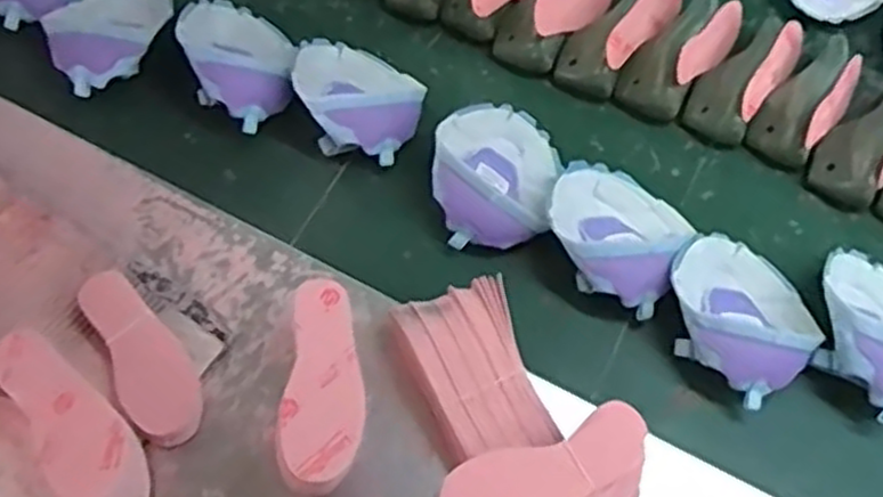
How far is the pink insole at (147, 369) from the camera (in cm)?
66.8
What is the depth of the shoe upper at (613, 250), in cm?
74.5
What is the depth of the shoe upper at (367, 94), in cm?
80.4
